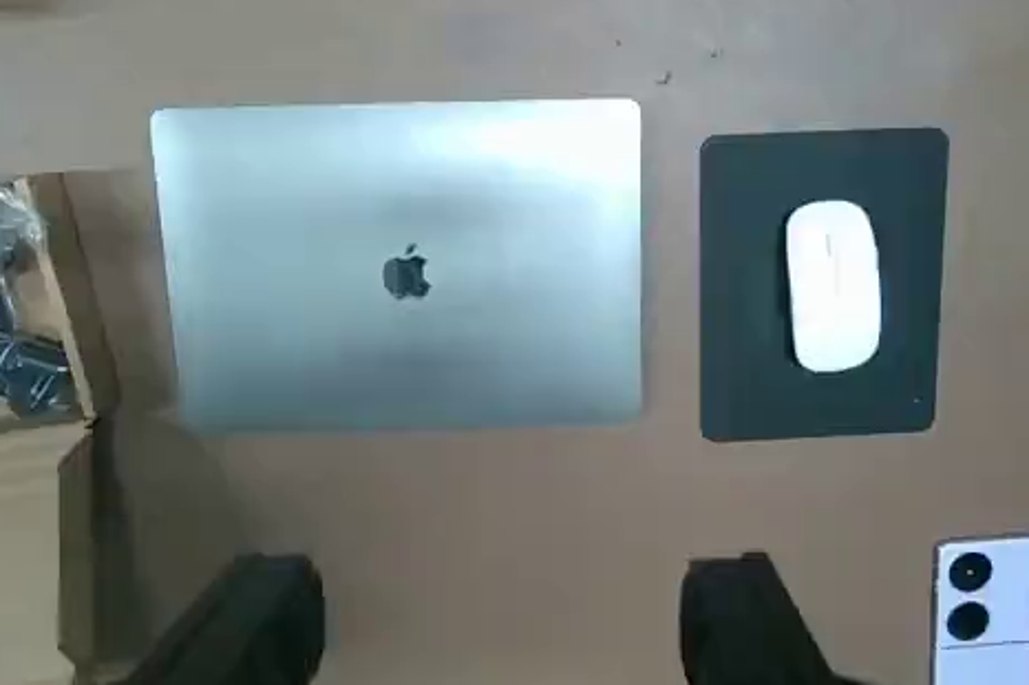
- If the left and right halves of the photo were swapped, would the white mouse end up in the left half?
= yes
- Two boxes are each made to snugly fit one item, the laptop or the white mouse. Which box is made for the white mouse, the smaller box or the bigger box?
= the smaller box
- Is the laptop's pixel column index in the image lower than the white mouse's?
= yes
- If a sorter got both items wrong, which would it have put in the 'small' bin: the laptop or the white mouse?
= the laptop
